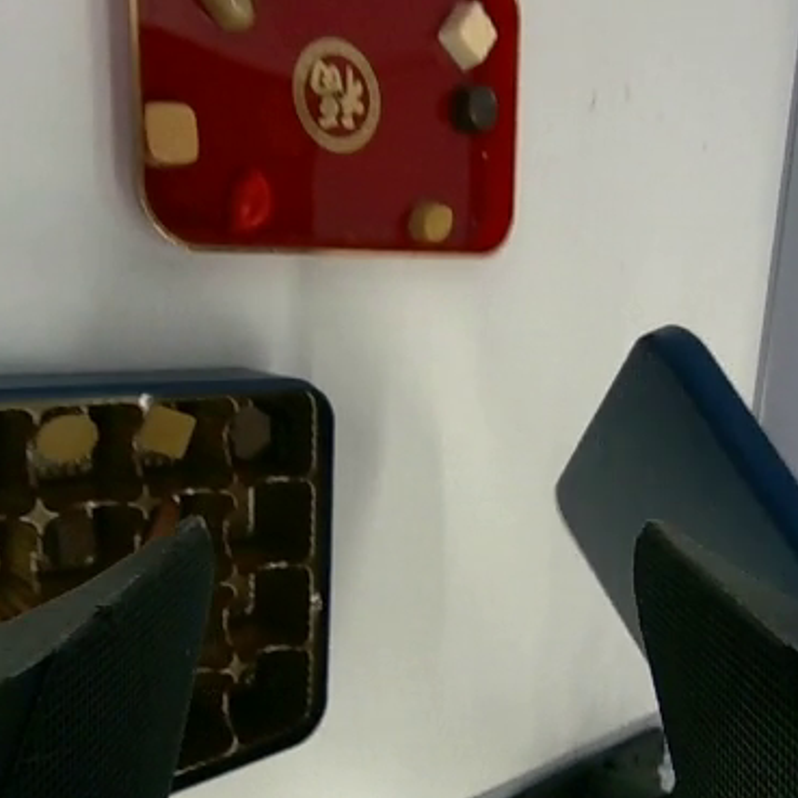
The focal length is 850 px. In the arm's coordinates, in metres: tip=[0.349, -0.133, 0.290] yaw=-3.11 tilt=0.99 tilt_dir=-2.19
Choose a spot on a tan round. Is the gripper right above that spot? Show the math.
Tan round: pixel (65, 442)
Going straight down, the gripper lands at: (12, 418)
Error right in the image: about 0.031 m
Error up in the image: about -0.016 m
Image right, in the arm's axes = (cos(yaw), sin(yaw)) = (cos(-3.11), sin(-3.11)) = (-1.000, -0.032)
Image up, in the arm's axes = (-sin(yaw), cos(yaw)) = (0.032, -1.000)
Move = error right * image right + error up * image up = 0.031 * (-1.000, -0.032) + (-0.016) * (0.032, -1.000) = (-0.032, 0.015) m
New position = tip + move = (0.349, -0.133) + (-0.032, 0.015) = (0.317, -0.118) m
Distance to move = sqrt((-0.032)^2 + 0.015^2) = 0.035 m
Lined up (within 0.02 m)? 0.035 >= 0.02, so no
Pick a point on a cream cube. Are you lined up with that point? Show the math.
Cream cube: pixel (470, 33)
Going straight down, the gripper lands at: (12, 418)
Error right in the image: about 0.263 m
Error up in the image: about 0.194 m
Image right, in the arm's axes = (cos(yaw), sin(yaw)) = (cos(-3.11), sin(-3.11)) = (-1.000, -0.032)
Image up, in the arm's axes = (-sin(yaw), cos(yaw)) = (0.032, -1.000)
Move = error right * image right + error up * image up = 0.263 * (-1.000, -0.032) + 0.194 * (0.032, -1.000) = (-0.257, -0.202) m
New position = tip + move = (0.349, -0.133) + (-0.257, -0.202) = (0.092, -0.335) m
Distance to move = sqrt((-0.257)^2 + (-0.202)^2) = 0.327 m
Lined up (within 0.02 m)? 0.327 >= 0.02, so no
